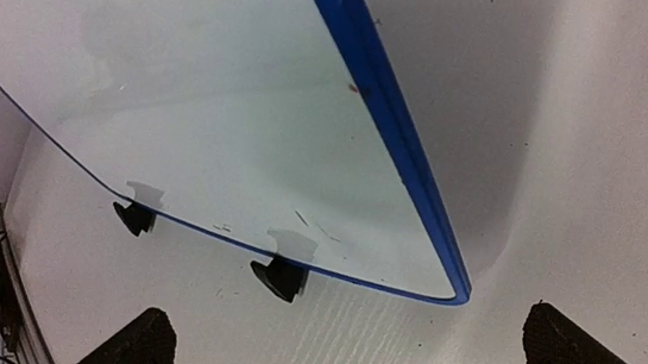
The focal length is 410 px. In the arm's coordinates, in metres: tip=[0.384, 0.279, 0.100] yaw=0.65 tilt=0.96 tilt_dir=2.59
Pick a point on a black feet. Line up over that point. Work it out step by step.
Black feet: at (282, 277)
Where the gripper would land: (453, 311)
Offset right in the picture ≈ -0.087 m
Offset up in the picture ≈ 0.020 m
Picture right, in the arm's axes = (cos(yaw), sin(yaw)) = (cos(0.65), sin(0.65)) = (0.796, 0.605)
Picture up, in the arm's axes = (-sin(yaw), cos(yaw)) = (-0.605, 0.796)
Move = offset right * picture right + offset up * picture up = -0.087 * (0.796, 0.605) + 0.020 * (-0.605, 0.796) = (-0.081, -0.037) m
Target = tip + move = (0.384, 0.279) + (-0.081, -0.037) = (0.303, 0.242) m
Distance to move = sqrt((-0.081)^2 + (-0.037)^2) = 0.089 m
Lined up before moving (within 0.02 m)? 0.089 >= 0.02, so no
